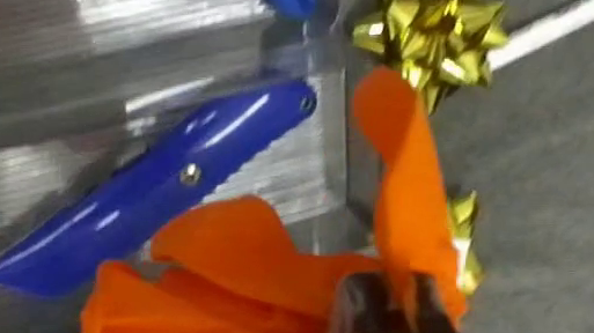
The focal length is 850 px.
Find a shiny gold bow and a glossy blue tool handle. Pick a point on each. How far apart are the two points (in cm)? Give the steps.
Shiny gold bow: pixel (431, 32), depth ≈ 36.3 cm
Glossy blue tool handle: pixel (96, 232), depth ≈ 31.9 cm
Gap in the image plane ≈ 16.1 cm
Depth gap = 36.3 - 31.9 = 4.4 cm
Total distance = √(gap in the image plane² + depth gap²) = √(16.1² + 4.4²) = 16.7 cm
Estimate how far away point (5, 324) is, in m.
0.351
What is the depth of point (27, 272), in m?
0.325
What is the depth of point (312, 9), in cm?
34.5
